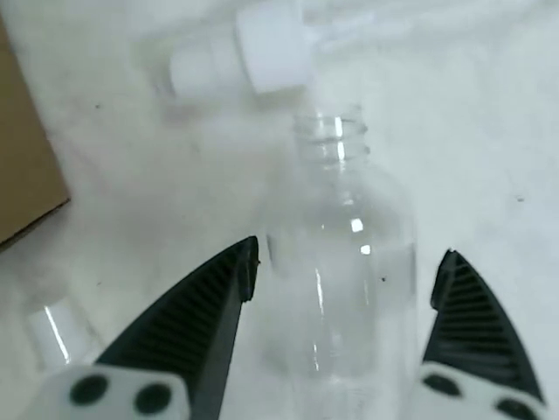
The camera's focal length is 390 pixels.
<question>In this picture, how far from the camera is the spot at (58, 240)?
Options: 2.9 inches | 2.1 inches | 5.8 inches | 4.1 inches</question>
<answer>5.8 inches</answer>
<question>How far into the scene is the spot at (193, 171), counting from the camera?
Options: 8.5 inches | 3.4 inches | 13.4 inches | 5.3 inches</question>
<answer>5.3 inches</answer>
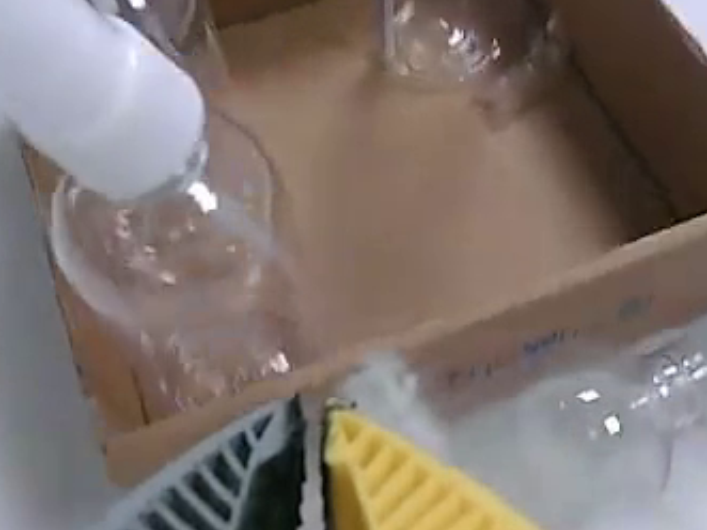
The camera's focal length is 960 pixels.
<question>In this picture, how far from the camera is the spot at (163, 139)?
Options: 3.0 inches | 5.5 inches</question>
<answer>5.5 inches</answer>
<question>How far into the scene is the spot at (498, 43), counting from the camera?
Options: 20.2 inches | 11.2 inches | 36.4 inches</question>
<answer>11.2 inches</answer>
